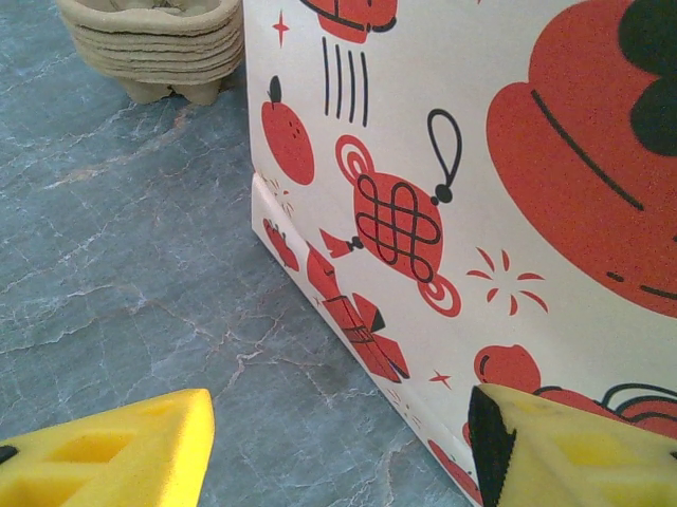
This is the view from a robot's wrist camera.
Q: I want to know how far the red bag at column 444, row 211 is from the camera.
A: 12.3 cm
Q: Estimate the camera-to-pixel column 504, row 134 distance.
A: 9.7 cm
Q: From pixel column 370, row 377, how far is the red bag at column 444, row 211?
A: 13.4 cm
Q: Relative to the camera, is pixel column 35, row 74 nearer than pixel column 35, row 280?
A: no
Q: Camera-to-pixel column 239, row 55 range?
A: 27.1 cm
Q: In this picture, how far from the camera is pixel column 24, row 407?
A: 20.5 cm
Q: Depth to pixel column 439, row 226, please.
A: 12.7 cm
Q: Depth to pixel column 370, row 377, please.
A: 22.9 cm
